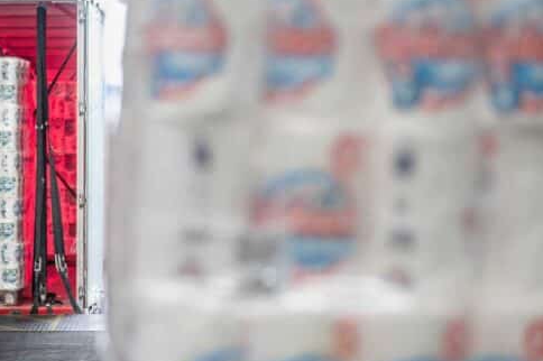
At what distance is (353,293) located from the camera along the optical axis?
214cm

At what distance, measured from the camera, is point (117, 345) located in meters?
2.33

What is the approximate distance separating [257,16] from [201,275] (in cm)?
49

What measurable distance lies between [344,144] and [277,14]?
267 millimetres

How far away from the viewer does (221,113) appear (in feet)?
6.94

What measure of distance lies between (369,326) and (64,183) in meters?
10.6

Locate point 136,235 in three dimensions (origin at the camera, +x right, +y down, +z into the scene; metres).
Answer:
(-0.26, 0.11, 2.17)

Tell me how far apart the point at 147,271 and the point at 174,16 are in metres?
0.48

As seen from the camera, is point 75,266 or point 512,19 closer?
point 512,19

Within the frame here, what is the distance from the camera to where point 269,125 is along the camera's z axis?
213 cm

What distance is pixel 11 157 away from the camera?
1207 centimetres

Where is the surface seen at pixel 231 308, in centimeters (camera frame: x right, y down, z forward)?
(-7, 24, 211)

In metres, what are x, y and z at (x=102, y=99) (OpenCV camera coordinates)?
(-1.90, -0.92, 12.93)

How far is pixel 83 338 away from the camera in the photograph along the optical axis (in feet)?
35.5

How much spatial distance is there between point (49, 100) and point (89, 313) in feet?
7.76

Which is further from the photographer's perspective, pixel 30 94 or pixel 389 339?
pixel 30 94

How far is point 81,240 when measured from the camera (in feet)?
39.2

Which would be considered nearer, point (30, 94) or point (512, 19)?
point (512, 19)

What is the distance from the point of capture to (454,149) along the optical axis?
2144mm

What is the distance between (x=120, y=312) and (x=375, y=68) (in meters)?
0.70

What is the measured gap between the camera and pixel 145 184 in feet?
7.07
